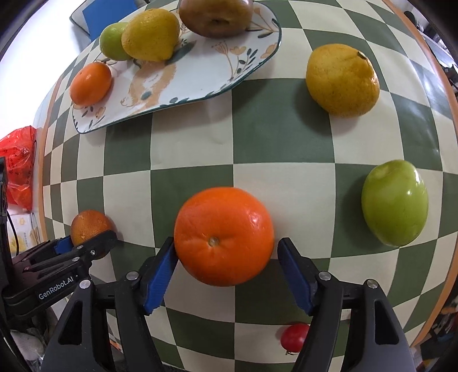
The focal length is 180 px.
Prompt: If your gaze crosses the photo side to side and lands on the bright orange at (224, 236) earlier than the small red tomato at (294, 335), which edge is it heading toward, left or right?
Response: Right

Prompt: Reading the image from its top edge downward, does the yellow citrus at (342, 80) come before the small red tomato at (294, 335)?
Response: Yes

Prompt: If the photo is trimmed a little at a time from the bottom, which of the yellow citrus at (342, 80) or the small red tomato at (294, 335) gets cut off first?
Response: The small red tomato

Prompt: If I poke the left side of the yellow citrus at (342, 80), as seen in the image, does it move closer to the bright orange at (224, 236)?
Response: No

